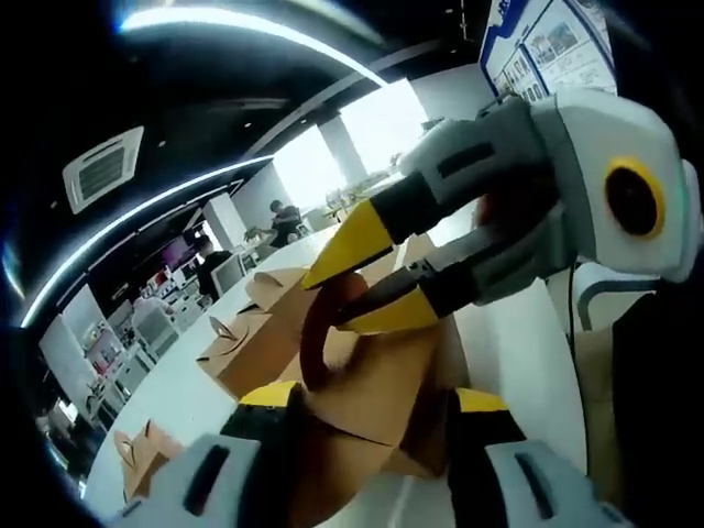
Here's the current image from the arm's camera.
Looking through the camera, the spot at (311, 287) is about 0.1 m away.
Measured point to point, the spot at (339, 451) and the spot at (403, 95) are 4.8 m apart.
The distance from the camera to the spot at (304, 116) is 3.6 m.
